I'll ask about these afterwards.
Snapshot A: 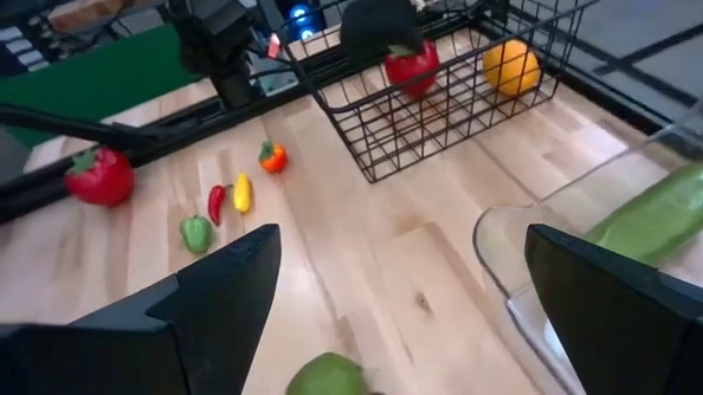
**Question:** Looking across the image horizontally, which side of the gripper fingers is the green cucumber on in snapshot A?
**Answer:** Right.

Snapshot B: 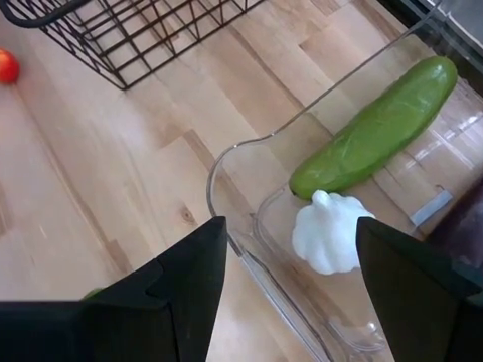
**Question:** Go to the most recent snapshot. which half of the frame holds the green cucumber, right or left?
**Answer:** Right.

